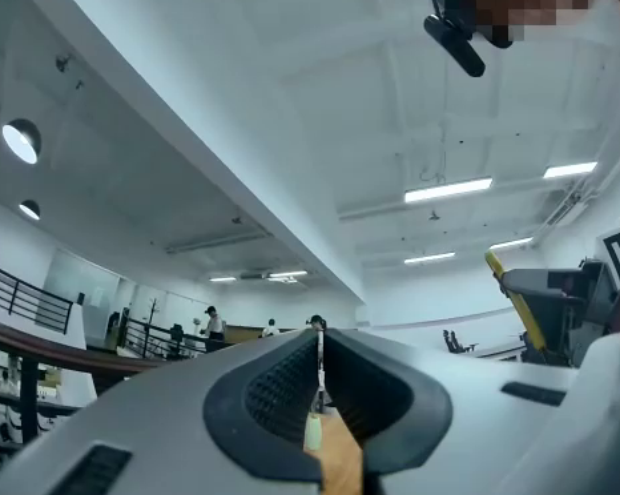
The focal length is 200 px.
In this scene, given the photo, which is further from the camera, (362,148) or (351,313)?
(351,313)

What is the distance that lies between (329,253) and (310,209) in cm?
88.6

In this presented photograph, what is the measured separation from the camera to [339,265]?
3.834 m

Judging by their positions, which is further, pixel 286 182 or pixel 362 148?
pixel 362 148

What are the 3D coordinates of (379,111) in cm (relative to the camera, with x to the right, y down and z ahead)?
(95.7, -189.0, 233.4)

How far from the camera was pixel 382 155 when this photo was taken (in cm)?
293.3

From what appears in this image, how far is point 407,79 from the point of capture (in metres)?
1.877

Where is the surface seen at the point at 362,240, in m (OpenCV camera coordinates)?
(1.380, -0.186, 5.157)

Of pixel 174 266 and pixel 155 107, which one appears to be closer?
pixel 155 107

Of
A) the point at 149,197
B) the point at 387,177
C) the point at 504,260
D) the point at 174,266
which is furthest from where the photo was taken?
the point at 174,266

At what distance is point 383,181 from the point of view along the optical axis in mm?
3458

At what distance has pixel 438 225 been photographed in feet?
14.361

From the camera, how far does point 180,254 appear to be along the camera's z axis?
6936 mm

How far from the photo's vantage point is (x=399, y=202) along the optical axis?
3.776 m

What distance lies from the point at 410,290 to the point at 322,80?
575.8cm

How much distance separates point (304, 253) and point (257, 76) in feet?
7.263

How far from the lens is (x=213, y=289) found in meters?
7.966

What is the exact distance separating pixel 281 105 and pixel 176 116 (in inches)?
65.93

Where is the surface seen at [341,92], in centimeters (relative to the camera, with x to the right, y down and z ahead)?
(38.6, -199.8, 214.9)

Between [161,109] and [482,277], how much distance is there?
7.409 meters

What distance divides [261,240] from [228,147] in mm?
4200

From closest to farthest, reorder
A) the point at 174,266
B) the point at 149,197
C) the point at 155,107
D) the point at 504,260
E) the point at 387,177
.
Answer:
the point at 155,107 → the point at 387,177 → the point at 149,197 → the point at 504,260 → the point at 174,266

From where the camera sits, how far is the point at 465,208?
3733mm
